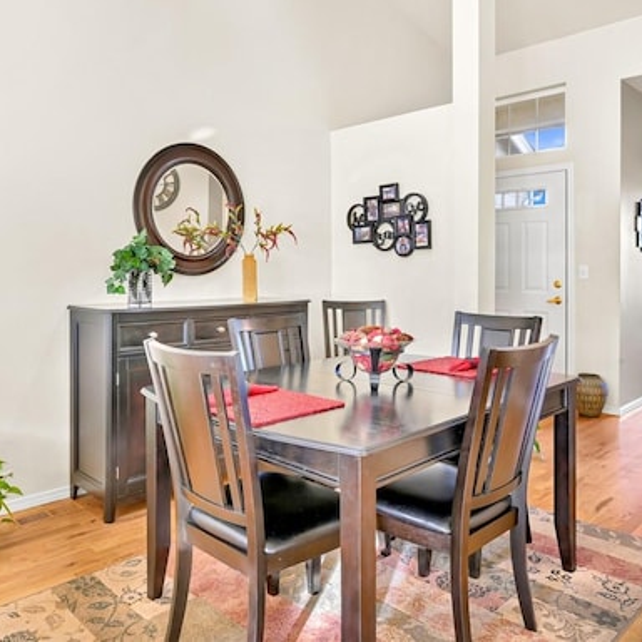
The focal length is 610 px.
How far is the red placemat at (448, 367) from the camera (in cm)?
251.4
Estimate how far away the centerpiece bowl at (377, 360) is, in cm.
214.0
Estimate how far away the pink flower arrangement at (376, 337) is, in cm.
213.9
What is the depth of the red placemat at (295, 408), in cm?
188.5
